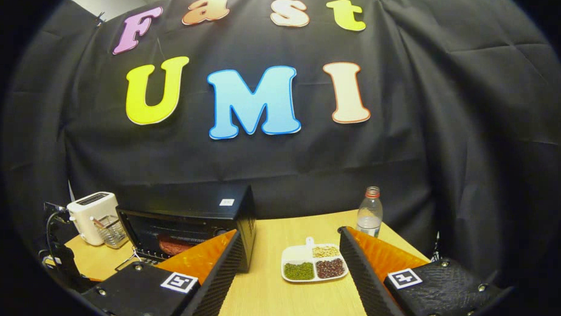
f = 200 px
> Please tell me the depth of the oven as seen from the camera. (Unit: cm) Tell me briefly.
Depth: 35.6cm.
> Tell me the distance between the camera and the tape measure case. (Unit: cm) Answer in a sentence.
The camera can't see the tape measure case from here.
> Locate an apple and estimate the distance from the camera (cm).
No apple in view, so I can't say.
